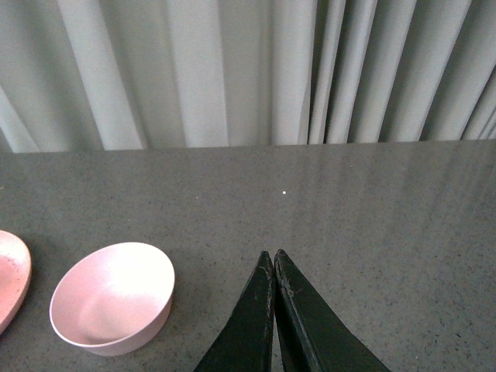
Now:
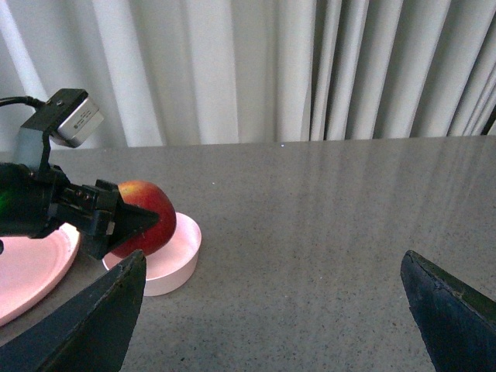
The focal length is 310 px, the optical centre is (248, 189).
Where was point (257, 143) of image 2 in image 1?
[249, 147]
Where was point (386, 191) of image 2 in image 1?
[394, 209]
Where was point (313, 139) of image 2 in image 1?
[312, 143]
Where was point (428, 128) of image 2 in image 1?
[440, 131]
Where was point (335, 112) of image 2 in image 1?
[337, 114]
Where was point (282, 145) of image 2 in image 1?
[277, 149]
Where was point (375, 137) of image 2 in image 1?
[381, 140]
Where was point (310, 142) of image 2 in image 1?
[308, 146]
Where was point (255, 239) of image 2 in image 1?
[242, 274]
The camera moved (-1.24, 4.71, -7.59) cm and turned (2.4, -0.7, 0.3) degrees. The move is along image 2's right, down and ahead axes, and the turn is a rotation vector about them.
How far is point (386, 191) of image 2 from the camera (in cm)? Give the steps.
In image 1: (394, 209)
Lens distortion: small
Without the rotation = (394, 209) rotated by (-2.4, 0.7, -0.3) degrees = (399, 221)
Disparity in y = 221 - 191 = 30 px
Pixels from centre = 221 - 189 = 32 px
Depth = (focal length * move down - pixels from centre * move ahead) / disparity = (310 * 4.71 - 32 * (-7.59)) / 30 = (1460.1 - (-242.88)) / 30 = 1702.98 / 30 = 56.8 cm
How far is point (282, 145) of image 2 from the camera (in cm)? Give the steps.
In image 1: (277, 149)
Lens distortion: small
Without the rotation = (277, 149) rotated by (-2.4, 0.7, -0.3) degrees = (281, 162)
Disparity in y = 162 - 145 = 17 px
Pixels from centre = 162 - 189 = -27 px
Depth = (focal length * move down - pixels from centre * move ahead) / disparity = (310 * 4.71 - (-27) * (-7.59)) / 17 = (1460.1 - 204.93) / 17 = 1255.17 / 17 = 73.8 cm
